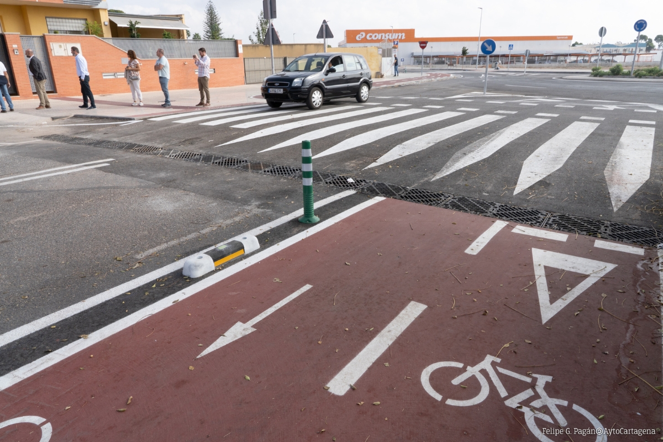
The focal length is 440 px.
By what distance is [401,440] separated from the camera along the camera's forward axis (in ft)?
8.23

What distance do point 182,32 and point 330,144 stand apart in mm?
36029

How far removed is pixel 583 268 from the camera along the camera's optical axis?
174 inches

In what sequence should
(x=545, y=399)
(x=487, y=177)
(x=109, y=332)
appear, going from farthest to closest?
(x=487, y=177)
(x=109, y=332)
(x=545, y=399)

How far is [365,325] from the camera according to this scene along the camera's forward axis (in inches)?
140

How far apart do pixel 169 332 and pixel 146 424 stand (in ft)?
3.13

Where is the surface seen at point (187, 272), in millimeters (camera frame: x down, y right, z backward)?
(509, -1433, -4367)

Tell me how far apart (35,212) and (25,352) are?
3.59 meters

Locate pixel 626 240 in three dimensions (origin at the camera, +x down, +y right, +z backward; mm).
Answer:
(221, 3424, -5086)

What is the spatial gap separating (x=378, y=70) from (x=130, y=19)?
1972cm

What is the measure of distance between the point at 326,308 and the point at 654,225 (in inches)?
176

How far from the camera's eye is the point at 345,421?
2.62 m

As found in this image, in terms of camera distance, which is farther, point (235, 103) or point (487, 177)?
point (235, 103)

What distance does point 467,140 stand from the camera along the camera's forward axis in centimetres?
959

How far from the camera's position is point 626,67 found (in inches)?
2094

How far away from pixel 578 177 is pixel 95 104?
691 inches

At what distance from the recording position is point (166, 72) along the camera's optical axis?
51.7ft

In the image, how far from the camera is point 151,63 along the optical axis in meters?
23.6

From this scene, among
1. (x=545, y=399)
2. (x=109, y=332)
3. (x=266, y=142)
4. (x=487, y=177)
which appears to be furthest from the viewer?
(x=266, y=142)

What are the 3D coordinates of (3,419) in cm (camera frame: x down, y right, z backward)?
(120, -199, -266)

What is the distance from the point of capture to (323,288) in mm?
4105

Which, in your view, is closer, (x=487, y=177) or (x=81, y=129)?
(x=487, y=177)

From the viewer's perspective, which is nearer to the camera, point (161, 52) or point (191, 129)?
point (191, 129)
